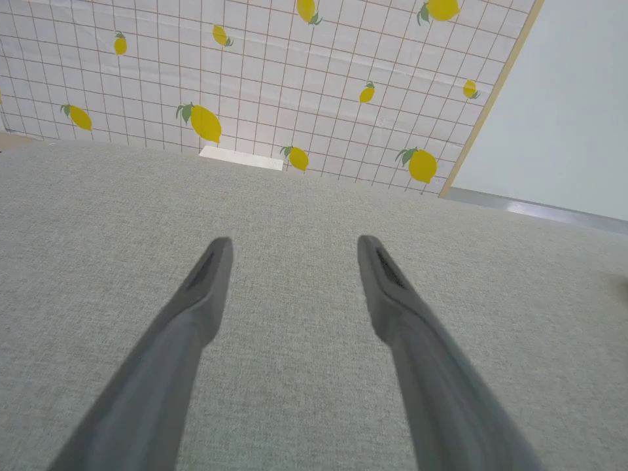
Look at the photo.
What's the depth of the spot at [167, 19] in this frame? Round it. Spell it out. Twenty-five inches.
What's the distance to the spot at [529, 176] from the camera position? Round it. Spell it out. Forty-three inches.
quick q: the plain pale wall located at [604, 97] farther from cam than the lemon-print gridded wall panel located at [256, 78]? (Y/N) Y.
